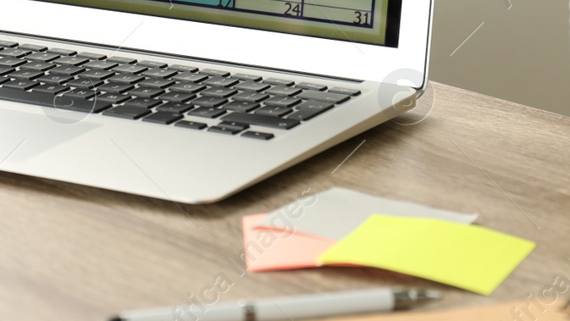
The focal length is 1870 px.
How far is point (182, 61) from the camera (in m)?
0.967
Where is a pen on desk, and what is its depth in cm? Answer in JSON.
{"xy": [277, 308], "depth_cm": 71.4}
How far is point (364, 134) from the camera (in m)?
0.891
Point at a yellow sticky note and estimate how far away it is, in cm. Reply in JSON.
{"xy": [433, 250], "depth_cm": 76.0}
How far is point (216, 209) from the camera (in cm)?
80.1
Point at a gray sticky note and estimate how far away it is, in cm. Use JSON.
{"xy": [350, 213], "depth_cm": 79.5}
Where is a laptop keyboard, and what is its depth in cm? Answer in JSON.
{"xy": [102, 85], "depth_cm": 92.2}
